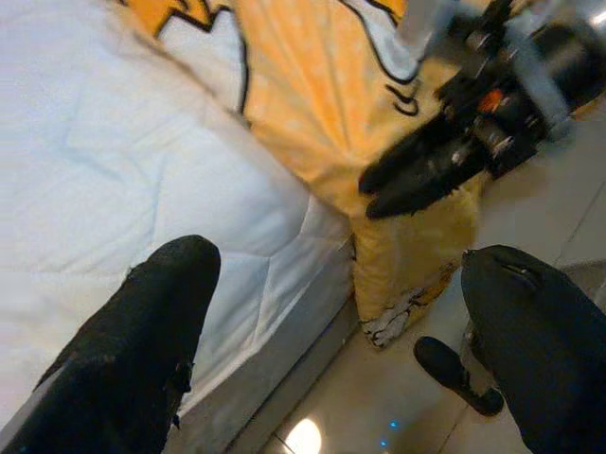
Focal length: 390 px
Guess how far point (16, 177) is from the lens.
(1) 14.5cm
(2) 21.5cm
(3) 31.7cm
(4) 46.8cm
3

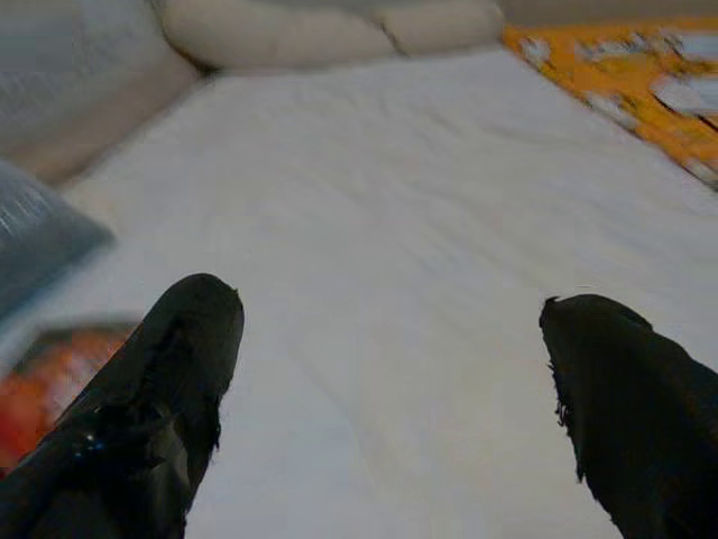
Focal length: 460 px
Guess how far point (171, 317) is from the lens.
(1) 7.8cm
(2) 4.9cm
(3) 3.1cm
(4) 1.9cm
1

